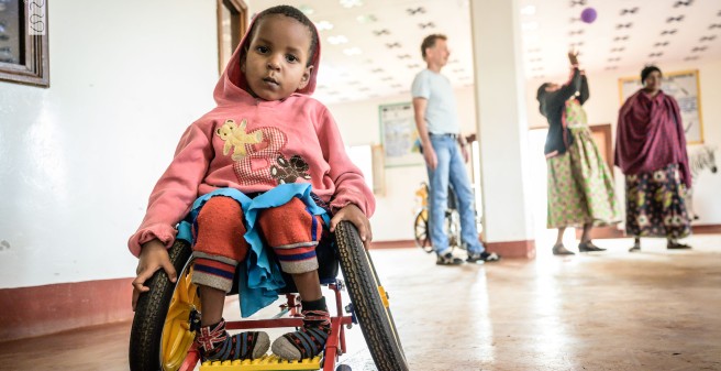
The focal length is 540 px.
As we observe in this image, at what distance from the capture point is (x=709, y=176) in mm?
9102

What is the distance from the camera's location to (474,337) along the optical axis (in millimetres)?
1411

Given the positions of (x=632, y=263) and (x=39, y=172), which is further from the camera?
(x=632, y=263)

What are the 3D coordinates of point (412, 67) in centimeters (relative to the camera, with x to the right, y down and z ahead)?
(85, -191, 884)

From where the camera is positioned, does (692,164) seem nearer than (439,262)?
No

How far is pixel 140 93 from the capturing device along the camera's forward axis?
229 cm

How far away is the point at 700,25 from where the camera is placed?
296 inches

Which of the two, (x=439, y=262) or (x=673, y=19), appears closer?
(x=439, y=262)

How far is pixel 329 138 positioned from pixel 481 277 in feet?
6.37

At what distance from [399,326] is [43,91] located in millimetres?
1513

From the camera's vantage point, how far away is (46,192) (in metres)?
1.95

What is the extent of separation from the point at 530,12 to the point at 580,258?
12.8 ft

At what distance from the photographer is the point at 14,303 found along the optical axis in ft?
5.99

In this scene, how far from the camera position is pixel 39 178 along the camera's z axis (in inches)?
76.1

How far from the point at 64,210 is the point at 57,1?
0.78 m

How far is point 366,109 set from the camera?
36.4 feet

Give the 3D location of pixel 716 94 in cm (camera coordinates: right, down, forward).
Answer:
(603, -155, 921)

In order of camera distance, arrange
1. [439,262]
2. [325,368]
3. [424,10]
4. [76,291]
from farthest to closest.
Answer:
[424,10] > [439,262] > [76,291] > [325,368]

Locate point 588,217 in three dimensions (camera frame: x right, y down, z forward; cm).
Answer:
(180, 25, 429)

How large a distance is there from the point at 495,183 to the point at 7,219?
11.2ft

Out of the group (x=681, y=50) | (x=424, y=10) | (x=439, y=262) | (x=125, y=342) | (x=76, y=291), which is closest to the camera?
(x=125, y=342)

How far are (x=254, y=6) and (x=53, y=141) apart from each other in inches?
176

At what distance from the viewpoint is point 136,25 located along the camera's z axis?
2.30 metres
